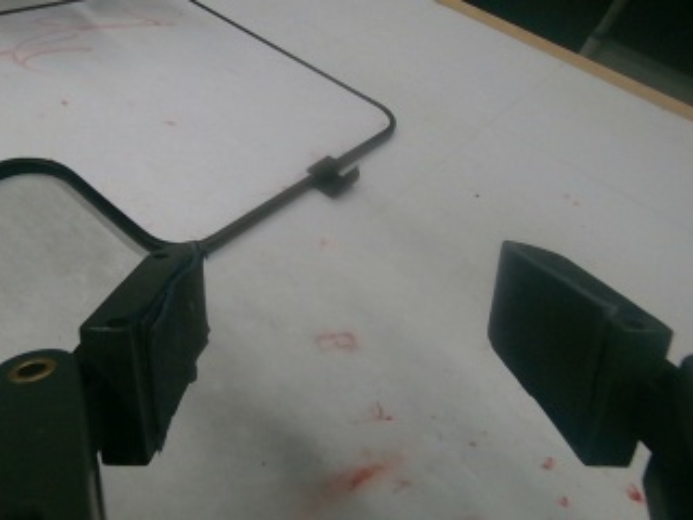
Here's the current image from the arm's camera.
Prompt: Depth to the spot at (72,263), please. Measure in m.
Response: Approximately 0.155 meters.

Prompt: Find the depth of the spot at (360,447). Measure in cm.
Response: Maybe 13.8 centimeters.

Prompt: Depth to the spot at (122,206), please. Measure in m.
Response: The camera is 0.172 meters from the spot at (122,206).

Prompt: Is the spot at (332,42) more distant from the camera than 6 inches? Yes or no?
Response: Yes.

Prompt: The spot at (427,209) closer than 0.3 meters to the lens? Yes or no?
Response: Yes.

